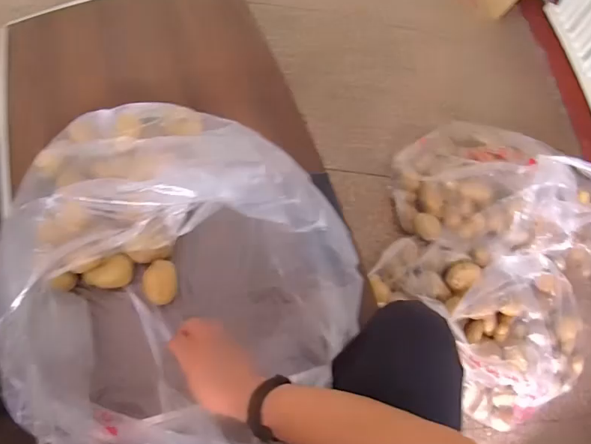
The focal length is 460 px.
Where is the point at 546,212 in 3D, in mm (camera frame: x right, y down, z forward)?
(551, -40, 905)

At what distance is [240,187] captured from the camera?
1.810ft

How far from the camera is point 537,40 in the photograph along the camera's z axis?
1655mm

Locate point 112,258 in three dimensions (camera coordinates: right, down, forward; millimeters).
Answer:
(-258, 47, 616)

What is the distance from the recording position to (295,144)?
0.82 m

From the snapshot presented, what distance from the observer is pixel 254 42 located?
0.87 meters

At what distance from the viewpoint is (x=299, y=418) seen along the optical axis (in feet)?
1.46

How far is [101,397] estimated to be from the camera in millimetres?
546

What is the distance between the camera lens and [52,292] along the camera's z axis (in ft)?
1.83

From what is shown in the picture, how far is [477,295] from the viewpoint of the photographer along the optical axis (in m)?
0.93

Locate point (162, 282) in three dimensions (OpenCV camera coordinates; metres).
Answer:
(-0.188, 0.084, 0.633)

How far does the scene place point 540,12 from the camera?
5.356ft
